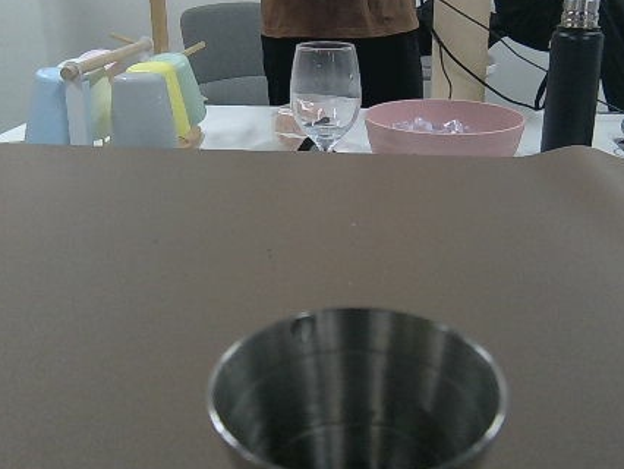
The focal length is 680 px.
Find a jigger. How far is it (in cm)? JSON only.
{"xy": [356, 416], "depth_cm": 13.5}
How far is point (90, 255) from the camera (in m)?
0.437
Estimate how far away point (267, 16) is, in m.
1.585
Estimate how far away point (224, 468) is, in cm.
25.6
